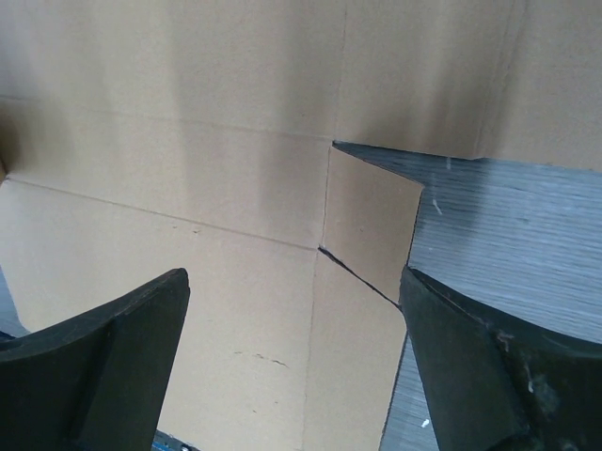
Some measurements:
- Estimate the camera's range to the spot at pixel (381, 172).
- roughly 17.1 centimetres
- Compute the depth of the spot at pixel (192, 328) in camera coordinates.
- roughly 27.2 centimetres
- Find the distance between the spot at pixel (572, 154) and the camera.
- roughly 14.0 centimetres
